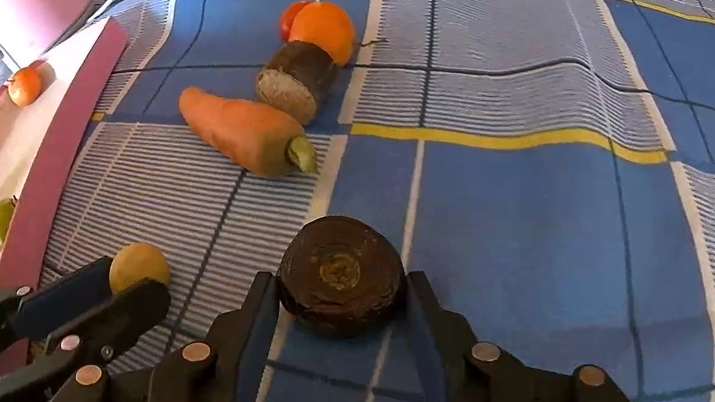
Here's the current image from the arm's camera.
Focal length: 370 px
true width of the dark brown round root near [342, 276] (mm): 39
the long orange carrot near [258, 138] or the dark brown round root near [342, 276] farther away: long orange carrot
